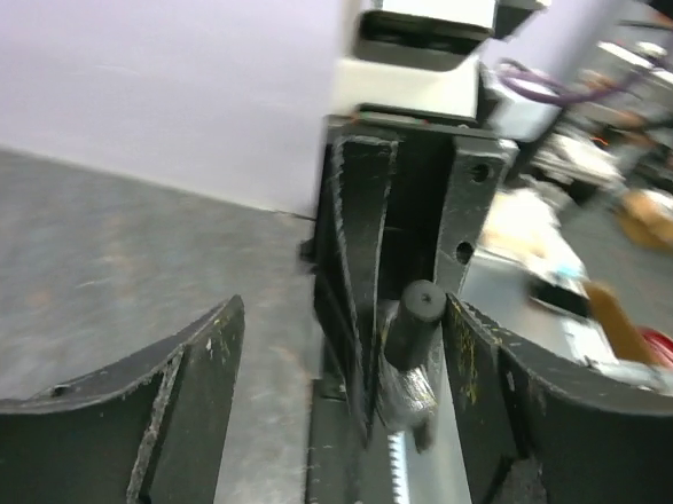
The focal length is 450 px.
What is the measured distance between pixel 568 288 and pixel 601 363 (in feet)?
0.63

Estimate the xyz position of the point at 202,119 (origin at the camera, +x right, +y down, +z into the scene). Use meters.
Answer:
(-0.224, -0.222, 0.754)

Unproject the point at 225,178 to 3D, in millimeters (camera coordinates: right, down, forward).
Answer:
(-204, -136, 830)

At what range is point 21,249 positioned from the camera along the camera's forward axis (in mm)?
627

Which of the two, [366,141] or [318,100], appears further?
[318,100]

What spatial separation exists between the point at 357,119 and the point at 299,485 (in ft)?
1.62

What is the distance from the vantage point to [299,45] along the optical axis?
2.192 feet

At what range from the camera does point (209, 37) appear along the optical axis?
659 mm

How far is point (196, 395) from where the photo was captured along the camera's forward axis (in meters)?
0.10

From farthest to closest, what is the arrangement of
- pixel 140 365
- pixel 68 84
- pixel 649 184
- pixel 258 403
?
pixel 649 184 → pixel 68 84 → pixel 258 403 → pixel 140 365

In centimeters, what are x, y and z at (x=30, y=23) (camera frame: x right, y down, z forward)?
(-43.9, -32.8, 64.7)

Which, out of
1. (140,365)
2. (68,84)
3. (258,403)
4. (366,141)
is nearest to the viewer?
(140,365)

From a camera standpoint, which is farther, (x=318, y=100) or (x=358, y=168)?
(x=318, y=100)

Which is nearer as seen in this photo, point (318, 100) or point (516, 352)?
point (516, 352)

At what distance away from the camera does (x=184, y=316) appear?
2.087 ft

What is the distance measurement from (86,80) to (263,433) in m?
0.60

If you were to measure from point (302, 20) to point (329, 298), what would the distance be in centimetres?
56.3

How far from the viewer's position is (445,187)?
17.3 cm

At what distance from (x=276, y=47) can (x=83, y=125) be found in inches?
14.24

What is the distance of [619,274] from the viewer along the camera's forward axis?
8.248ft

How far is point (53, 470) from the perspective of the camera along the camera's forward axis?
55 millimetres

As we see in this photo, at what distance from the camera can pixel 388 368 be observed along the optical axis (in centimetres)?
16.7

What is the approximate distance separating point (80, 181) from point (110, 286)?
0.22 meters
